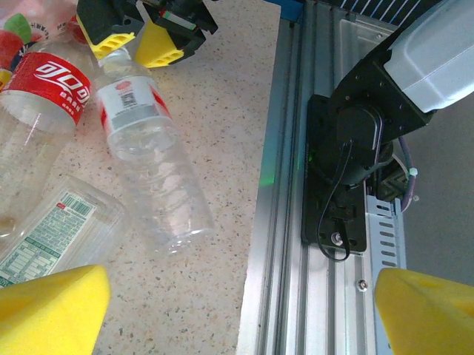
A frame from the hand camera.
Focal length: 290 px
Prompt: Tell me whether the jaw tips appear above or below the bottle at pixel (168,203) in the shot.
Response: below

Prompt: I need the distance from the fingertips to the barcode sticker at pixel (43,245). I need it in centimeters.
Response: 16.7

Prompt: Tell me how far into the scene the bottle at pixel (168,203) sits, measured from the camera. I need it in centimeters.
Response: 23.7

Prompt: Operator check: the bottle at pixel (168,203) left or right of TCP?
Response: left

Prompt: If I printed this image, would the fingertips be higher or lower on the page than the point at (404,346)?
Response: higher

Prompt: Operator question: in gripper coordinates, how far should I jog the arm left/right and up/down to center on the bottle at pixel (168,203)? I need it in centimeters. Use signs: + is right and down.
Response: -6.0, 5.5

